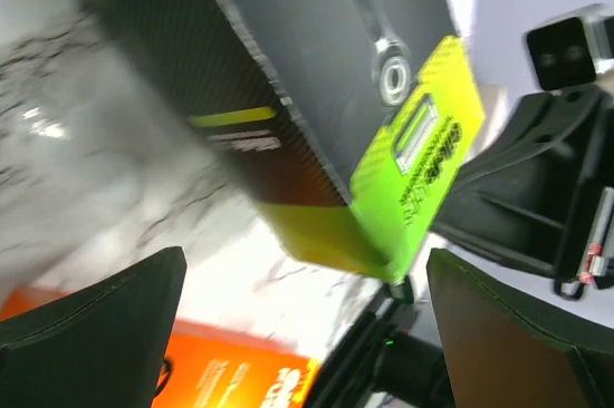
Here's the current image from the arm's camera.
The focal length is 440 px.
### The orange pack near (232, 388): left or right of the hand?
Easy: left.

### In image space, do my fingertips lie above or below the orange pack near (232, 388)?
The fingertips appear above the orange pack near (232, 388) in the image.

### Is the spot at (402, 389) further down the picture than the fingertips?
Yes.

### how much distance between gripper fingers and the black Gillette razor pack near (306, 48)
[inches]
roughly 2.7 inches

